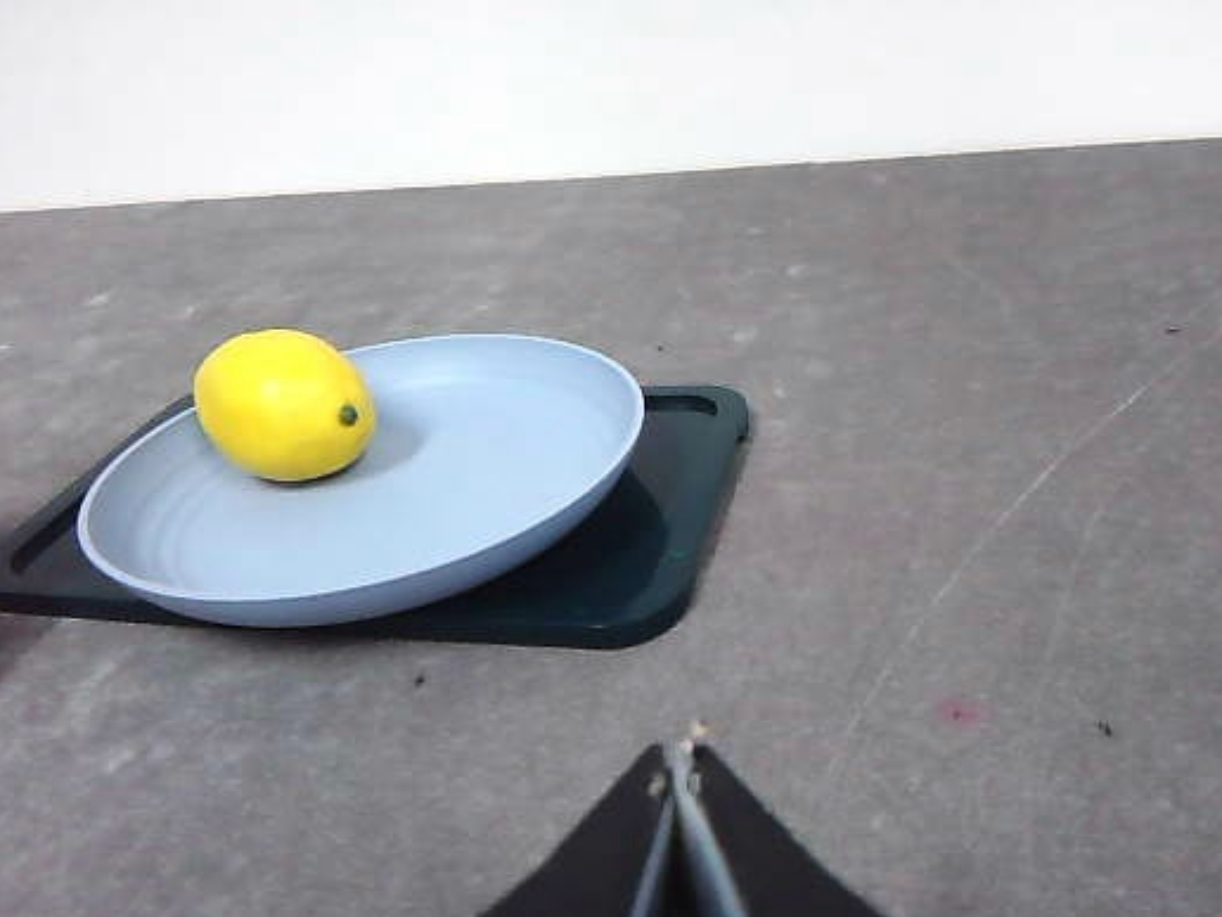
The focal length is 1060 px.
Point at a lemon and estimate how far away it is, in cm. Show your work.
Position in the image: (283, 401)
Endpoints: (195, 405), (370, 405)
Span in the image = 370 − 195 = 175 px
Physical span ≈ 6.3 cm
Distance from the camera = focal length × physical span / span in the image = 1060 × 6.3 / 175 = 38.2 cm
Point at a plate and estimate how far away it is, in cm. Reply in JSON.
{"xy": [507, 432], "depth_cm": 42.6}
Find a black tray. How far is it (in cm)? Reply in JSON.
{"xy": [614, 581], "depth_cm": 34.5}
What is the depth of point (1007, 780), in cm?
26.8
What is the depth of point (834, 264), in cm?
56.6
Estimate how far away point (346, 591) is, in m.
0.309
